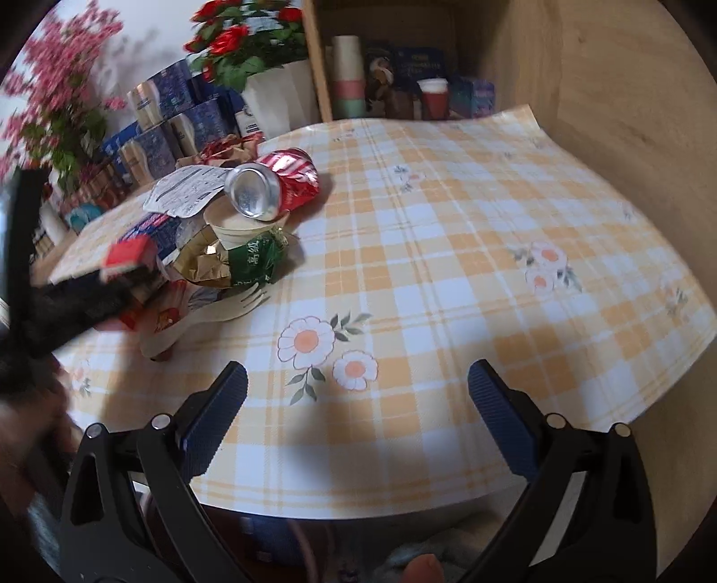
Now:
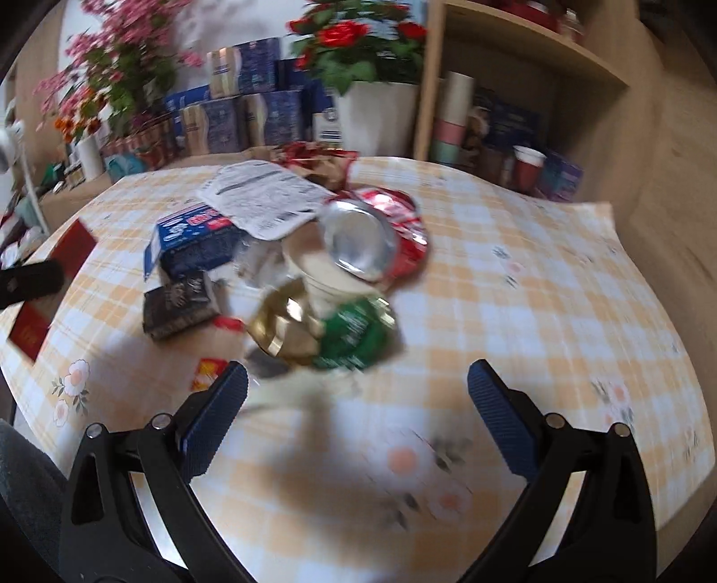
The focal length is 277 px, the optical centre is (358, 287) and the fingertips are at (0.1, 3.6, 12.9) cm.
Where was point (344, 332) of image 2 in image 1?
[248, 256]
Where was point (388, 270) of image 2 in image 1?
[279, 206]
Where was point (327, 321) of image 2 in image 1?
[234, 251]
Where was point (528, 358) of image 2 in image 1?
[426, 239]
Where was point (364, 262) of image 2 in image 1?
[259, 206]
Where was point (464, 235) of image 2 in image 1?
[366, 167]
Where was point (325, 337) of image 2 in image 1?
[231, 261]
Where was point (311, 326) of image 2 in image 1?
[220, 256]
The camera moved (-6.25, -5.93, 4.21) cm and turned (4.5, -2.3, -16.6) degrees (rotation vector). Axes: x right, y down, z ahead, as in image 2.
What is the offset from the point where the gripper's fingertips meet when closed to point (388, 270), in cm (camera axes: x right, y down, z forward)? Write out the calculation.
In image 1: (279, 206)
Lens distortion: small
With the camera's turn undone = (279, 206) rotated by (-4.5, 2.3, 16.6) degrees = (315, 213)
Shift in x = 315 - 388 = -73 px
Pixels from centre = 315 - 358 = -43 px
Depth = (focal length * move right - pixels from centre * move ahead) / shift = (277 * (-6.25) - (-43) * 4.21) / (-73) = (-1731.25 - (-181.03)) / (-73) = -1550.22 / (-73) = 21.2 cm
Right of the camera = (x - centre x) * depth / focal length = (388 - 358) * 21.2 / 277 = 2.3 cm
Down from the camera = (y - centre y) * depth / focal length = (270 - 287) * 21.2 / 277 = -1.3 cm
Offset = (right, down, depth) - fingertips = (2.3, -1.3, 21.2) - (0.1, 3.6, 12.9) = (2.2, -4.9, 8.3) cm
Between the fingers? no
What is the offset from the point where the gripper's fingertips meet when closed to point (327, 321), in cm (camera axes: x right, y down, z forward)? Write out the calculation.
In image 1: (234, 251)
Lens distortion: too large to triangulate
Estimated depth: about 16.9 cm
Right of the camera = (x - centre x) * depth / focal length = (327 - 358) * 16.9 / 277 = -1.9 cm
Down from the camera = (y - centre y) * depth / focal length = (321 - 287) * 16.9 / 277 = 2.1 cm
Offset = (right, down, depth) - fingertips = (-1.9, 2.1, 16.9) - (0.1, 3.6, 12.9) = (-2.0, -1.5, 4.0) cm
Between the fingers? no
